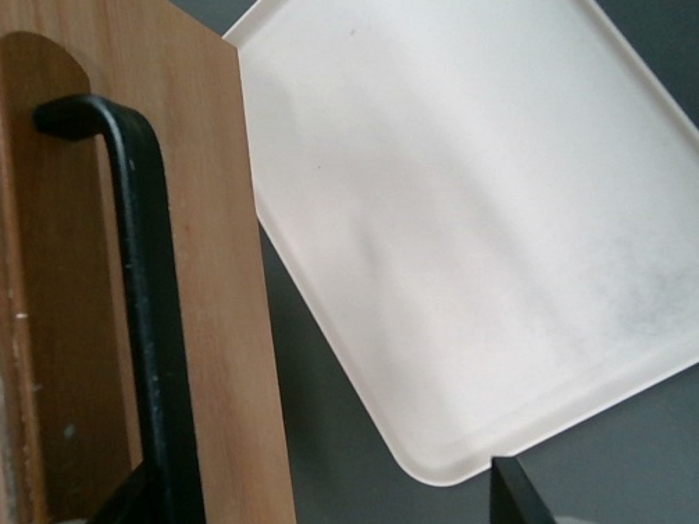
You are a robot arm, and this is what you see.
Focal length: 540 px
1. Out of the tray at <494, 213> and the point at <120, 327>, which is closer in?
The point at <120, 327>
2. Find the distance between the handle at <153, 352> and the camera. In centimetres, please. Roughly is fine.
13 centimetres
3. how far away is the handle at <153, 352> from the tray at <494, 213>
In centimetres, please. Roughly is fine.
27 centimetres
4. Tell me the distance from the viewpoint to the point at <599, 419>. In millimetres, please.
330 millimetres
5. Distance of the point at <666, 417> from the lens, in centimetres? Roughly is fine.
31 centimetres
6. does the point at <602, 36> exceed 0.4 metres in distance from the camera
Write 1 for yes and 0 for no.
0
